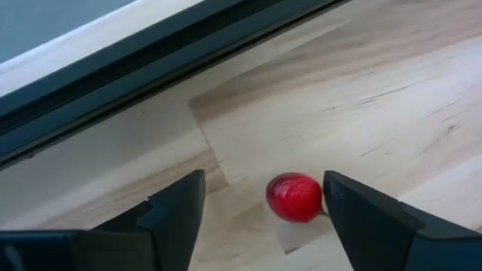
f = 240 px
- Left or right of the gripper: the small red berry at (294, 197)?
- Right.
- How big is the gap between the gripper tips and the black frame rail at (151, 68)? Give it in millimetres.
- 67 millimetres.
